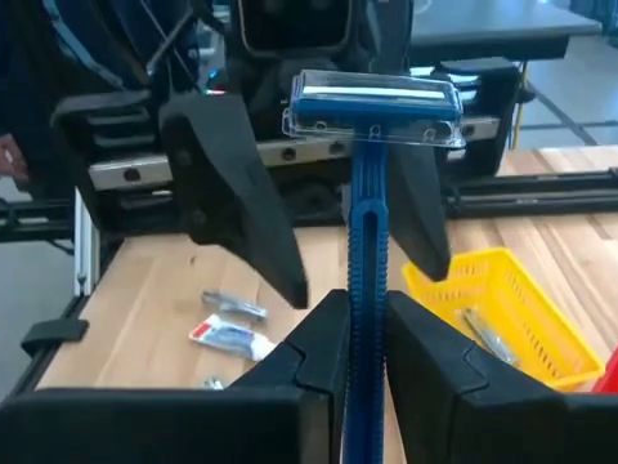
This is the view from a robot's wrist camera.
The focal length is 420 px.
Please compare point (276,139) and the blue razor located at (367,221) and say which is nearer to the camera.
The blue razor located at (367,221)
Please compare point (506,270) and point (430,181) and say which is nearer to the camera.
Point (430,181)
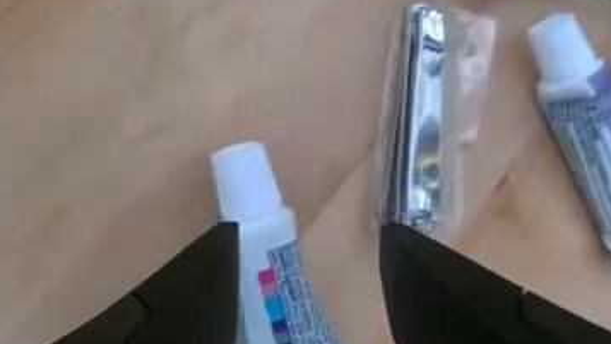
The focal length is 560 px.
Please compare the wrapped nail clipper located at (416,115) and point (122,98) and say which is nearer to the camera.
Point (122,98)
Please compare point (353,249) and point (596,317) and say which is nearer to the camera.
Point (353,249)
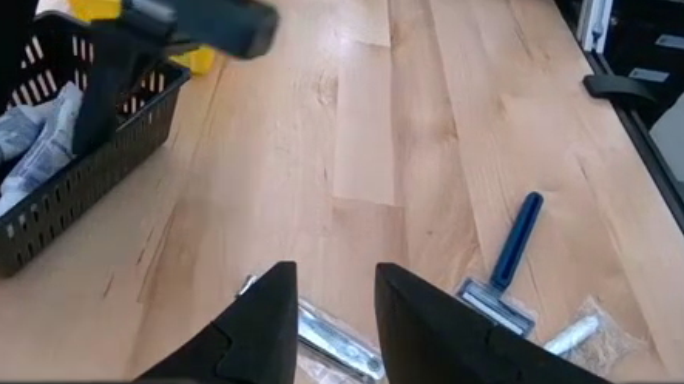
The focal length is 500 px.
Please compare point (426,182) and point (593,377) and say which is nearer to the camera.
Point (593,377)
